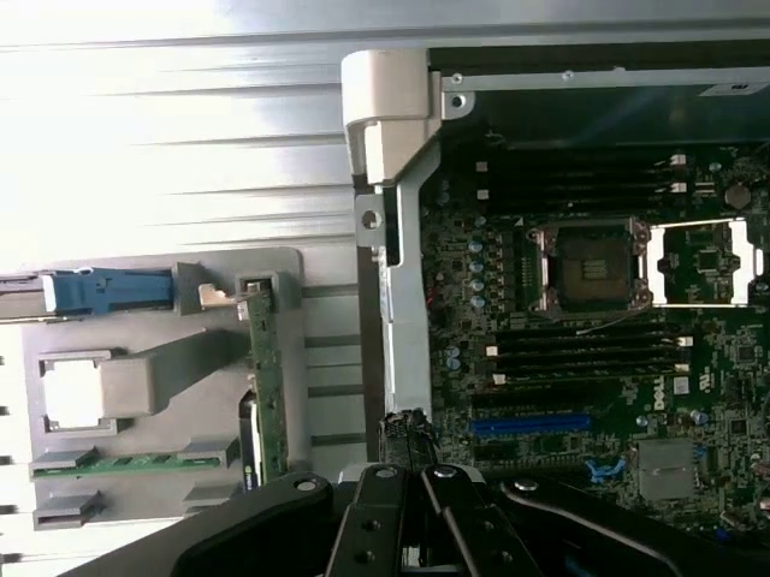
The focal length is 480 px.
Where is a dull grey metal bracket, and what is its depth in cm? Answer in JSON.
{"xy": [60, 511], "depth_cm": 34.6}
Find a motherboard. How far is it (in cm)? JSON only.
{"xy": [597, 285], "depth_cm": 36.1}
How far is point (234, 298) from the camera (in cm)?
25.6
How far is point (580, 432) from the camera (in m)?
0.37
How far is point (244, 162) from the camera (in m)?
0.37
